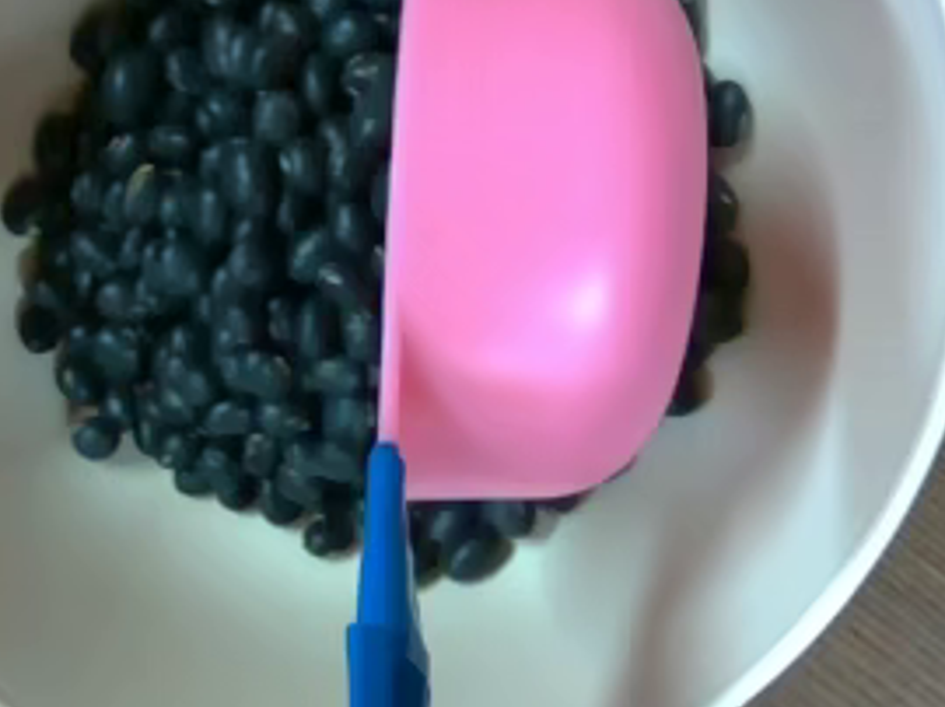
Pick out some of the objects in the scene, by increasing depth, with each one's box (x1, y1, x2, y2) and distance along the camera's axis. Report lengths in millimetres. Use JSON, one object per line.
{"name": "black bean", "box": [252, 91, 301, 147], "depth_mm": 184}
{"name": "black bean", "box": [707, 80, 752, 147], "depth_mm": 185}
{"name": "black bean", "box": [196, 88, 248, 140], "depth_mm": 190}
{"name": "black bean", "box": [98, 46, 164, 126], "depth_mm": 195}
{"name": "black bean", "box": [444, 532, 511, 584], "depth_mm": 206}
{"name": "black bean", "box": [304, 508, 357, 556], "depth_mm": 206}
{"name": "black bean", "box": [18, 301, 66, 354], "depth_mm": 209}

